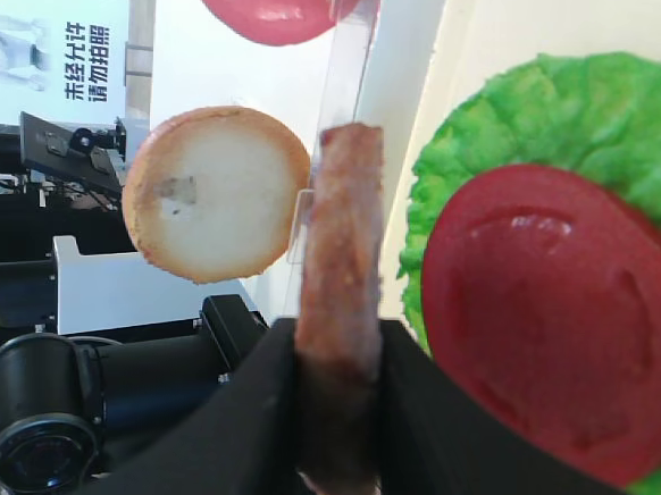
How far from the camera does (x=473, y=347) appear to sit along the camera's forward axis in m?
0.166

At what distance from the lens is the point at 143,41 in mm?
2942

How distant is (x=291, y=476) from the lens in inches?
4.00

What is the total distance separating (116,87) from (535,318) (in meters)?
3.201

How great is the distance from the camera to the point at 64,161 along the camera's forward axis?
1105 mm

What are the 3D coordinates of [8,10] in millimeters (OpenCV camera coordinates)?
(-1523, -1122, 2649)

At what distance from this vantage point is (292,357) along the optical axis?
3.92 inches

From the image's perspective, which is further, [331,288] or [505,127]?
[505,127]

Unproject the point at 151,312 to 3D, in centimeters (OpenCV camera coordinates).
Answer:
(-31.2, 11.4, 97.7)

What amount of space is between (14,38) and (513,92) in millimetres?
3148

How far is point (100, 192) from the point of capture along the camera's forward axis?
113.1 centimetres

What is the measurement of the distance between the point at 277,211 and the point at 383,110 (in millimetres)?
91

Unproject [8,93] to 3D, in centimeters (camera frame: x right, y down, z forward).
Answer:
(-160.1, -76.6, 279.4)

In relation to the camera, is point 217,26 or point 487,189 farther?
point 217,26

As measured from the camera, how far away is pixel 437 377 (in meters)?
0.091

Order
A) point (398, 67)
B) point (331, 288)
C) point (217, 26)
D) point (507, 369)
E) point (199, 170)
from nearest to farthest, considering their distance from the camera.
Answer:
point (331, 288)
point (507, 369)
point (398, 67)
point (199, 170)
point (217, 26)

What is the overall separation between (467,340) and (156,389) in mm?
306

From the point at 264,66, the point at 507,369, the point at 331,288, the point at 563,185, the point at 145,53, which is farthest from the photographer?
the point at 145,53

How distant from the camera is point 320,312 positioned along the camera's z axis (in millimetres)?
96

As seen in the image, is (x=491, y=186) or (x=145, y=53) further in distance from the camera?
(x=145, y=53)

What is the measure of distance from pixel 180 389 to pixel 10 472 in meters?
0.114

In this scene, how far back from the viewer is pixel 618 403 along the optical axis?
0.128m

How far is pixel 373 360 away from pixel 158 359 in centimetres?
36.3
